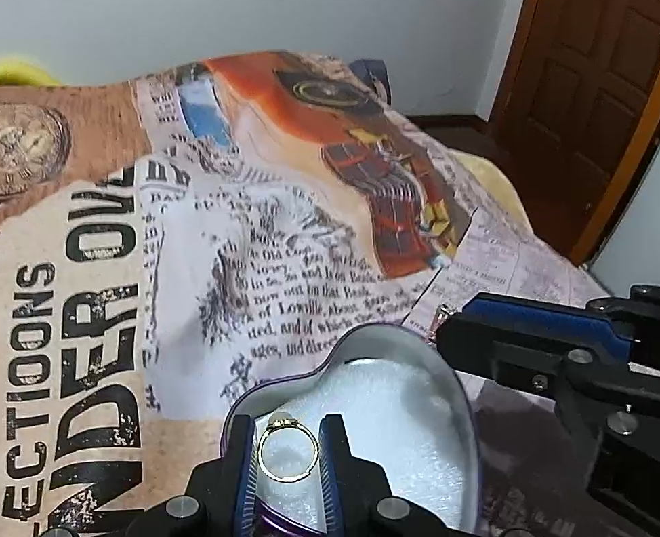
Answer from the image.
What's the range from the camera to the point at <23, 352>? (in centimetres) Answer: ~15.5 cm
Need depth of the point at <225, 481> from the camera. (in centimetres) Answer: ~8.3 cm
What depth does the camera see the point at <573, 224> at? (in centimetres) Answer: ~157.4 cm
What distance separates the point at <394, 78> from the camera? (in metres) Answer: ~1.633 m
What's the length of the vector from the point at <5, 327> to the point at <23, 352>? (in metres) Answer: ~0.018 m
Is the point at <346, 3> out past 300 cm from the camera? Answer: no
